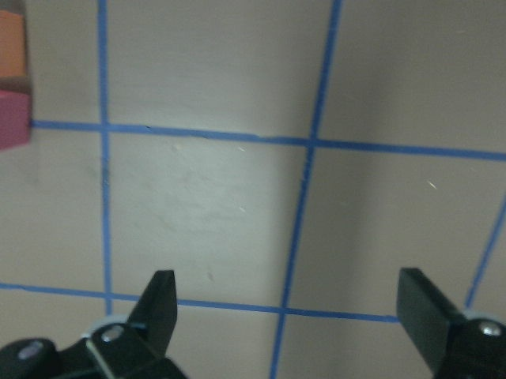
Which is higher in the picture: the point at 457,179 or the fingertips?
the point at 457,179

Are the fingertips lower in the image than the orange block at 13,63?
yes

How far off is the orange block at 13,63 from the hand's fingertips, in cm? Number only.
38.2

